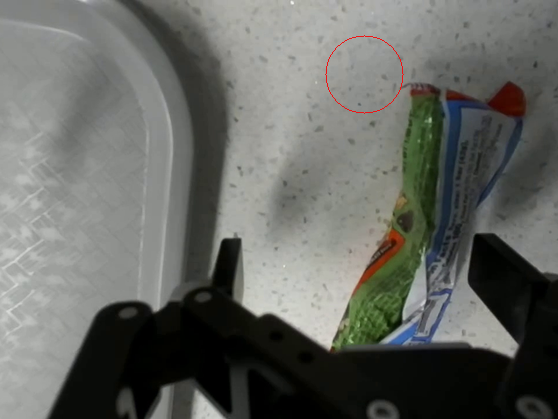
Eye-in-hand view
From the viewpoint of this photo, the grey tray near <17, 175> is 17 cm away.
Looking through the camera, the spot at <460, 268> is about 18 cm away.
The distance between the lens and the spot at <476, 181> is 15 cm.
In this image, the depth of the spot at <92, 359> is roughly 9 cm.
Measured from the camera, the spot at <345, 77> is 16 cm away.
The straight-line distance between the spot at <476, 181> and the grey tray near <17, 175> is 17 cm.
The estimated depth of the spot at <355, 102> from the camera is 17 cm.
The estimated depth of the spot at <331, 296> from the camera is 20 cm.
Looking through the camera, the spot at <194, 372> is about 11 cm away.
